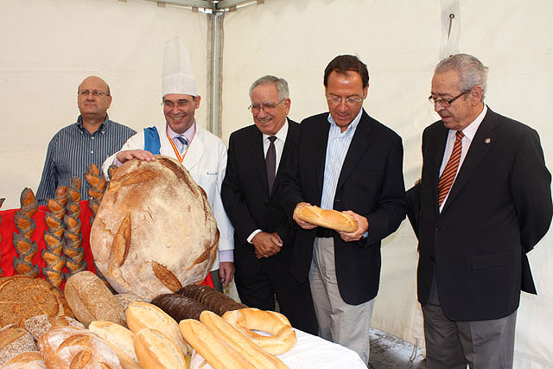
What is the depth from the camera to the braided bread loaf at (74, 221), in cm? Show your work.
Edge pixels: (71, 180), (79, 271)
Real span across the view ≈ 32.6 cm
Span in the image = √((79 − 71)² + (271 − 180)²) = 91 px
Focal length ≈ 430 px
Distance = focal length × real span ÷ span in the image = 430 × 32.6 ÷ 91 = 154.0 cm
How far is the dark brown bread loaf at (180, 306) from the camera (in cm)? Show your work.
Edge pixels: (150, 303), (211, 310)
Real span across the view ≈ 19.2 cm
Span in the image = √((211 − 150)² + (310 − 303)²) = 61 px
Distance = focal length × real span ÷ span in the image = 430 × 19.2 ÷ 61 = 135.3 cm
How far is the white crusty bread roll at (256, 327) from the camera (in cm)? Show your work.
Edge pixels: (233, 310), (287, 352)
Real span across the view ≈ 20.1 cm
Span in the image = √((287 − 233)² + (352 − 310)²) = 68 px
Distance = focal length × real span ÷ span in the image = 430 × 20.1 ÷ 68 = 127.1 cm
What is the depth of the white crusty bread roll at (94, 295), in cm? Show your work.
Edge pixels: (88, 270), (123, 325)
Real span across the view ≈ 19.3 cm
Span in the image = √((123 − 88)² + (325 − 270)²) = 65 px
Distance = focal length × real span ÷ span in the image = 430 × 19.3 ÷ 65 = 127.7 cm
